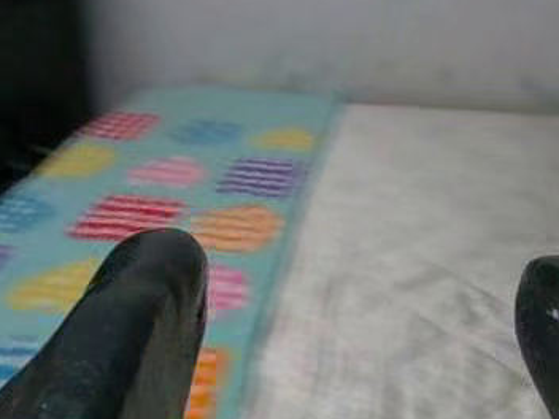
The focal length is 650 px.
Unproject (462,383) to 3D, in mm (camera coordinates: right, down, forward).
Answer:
(175, 166, 600)

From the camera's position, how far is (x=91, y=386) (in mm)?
63

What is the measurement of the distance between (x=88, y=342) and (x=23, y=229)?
897 mm

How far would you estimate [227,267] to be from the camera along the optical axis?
2.616 ft

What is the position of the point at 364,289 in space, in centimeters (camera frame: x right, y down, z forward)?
(10.0, 9.4, 75.0)

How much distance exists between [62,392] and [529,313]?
0.226 ft

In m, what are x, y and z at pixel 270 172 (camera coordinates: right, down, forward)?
(-0.013, -0.059, 1.045)

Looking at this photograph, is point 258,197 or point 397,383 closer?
point 397,383

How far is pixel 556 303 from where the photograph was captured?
0.090 metres

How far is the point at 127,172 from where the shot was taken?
41.66 inches

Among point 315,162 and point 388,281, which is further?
point 315,162

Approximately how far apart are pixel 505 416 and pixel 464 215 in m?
0.393

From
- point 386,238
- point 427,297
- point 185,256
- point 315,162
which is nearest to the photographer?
point 185,256

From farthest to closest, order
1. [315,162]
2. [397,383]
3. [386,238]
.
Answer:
[315,162] → [386,238] → [397,383]

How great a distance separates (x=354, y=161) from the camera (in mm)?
1088

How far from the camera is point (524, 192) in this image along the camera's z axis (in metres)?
0.959

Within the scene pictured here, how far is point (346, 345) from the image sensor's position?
2.168 feet

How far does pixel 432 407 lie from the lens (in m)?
0.575

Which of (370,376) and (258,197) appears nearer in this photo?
(370,376)

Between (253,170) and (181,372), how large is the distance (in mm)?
968

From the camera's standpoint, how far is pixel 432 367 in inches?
24.55

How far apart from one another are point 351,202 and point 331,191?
0.157 ft

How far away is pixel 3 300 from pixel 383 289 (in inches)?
17.17
